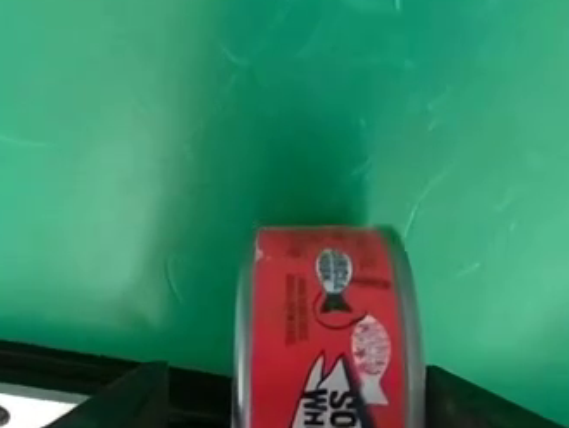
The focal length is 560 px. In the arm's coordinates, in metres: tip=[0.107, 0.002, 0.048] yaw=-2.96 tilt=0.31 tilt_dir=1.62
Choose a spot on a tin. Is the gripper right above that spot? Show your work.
Tin: at (329, 349)
Spot straight below the gripper: (290, 245)
Offset right in the picture ≈ 0.004 m
Offset up in the picture ≈ 0.020 m, ignoring height (the point only appears below the landing spot because of the viewpoint)
Picture right, in the arm's axes = (cos(yaw), sin(yaw)) = (cos(-2.96), sin(-2.96)) = (-0.984, -0.181)
Picture up, in the arm's axes = (-sin(yaw), cos(yaw)) = (0.181, -0.984)
Move = offset right · picture right + offset up · picture up = 0.004 · (-0.984, -0.181) + 0.020 · (0.181, -0.984) = (0.000, -0.020) m
Target = tip + move = (0.107, 0.002) + (0.000, -0.020) = (0.107, -0.018) m
Distance to move = √(0.000² + (-0.020)²) = 0.02000 m
Lined up (within 0.02 m)? 0.02000 ≥ 0.02, so no
